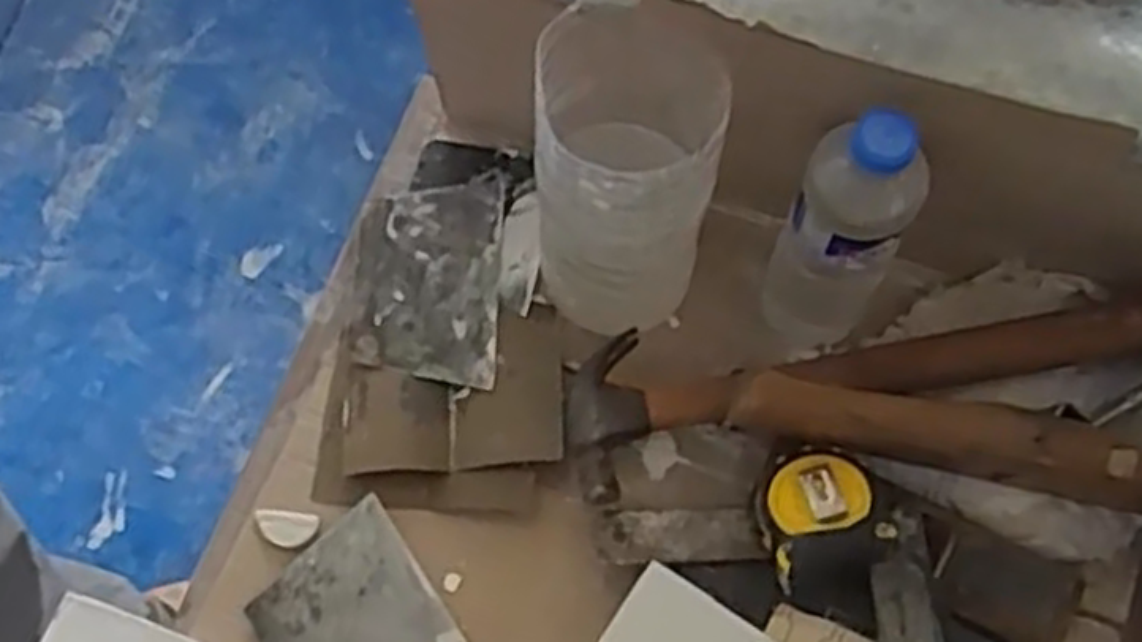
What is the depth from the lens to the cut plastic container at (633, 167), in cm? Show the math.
Opposite edges: (614, 4), (614, 335)
Actual size across the line of sight ≈ 18.8 cm
Apparent size = 335 - 4 = 331 px
Focal length ≈ 1180 px
Depth = focal length × actual size / apparent size = 1180 × 18.8 / 331 = 67.0 cm
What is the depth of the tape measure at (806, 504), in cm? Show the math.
Opposite edges: (754, 498), (874, 498)
Actual size across the line of sight ≈ 6.9 cm
Apparent size = 874 - 754 = 120 px
Depth = focal length × actual size / apparent size = 1180 × 6.9 / 120 = 67.8 cm
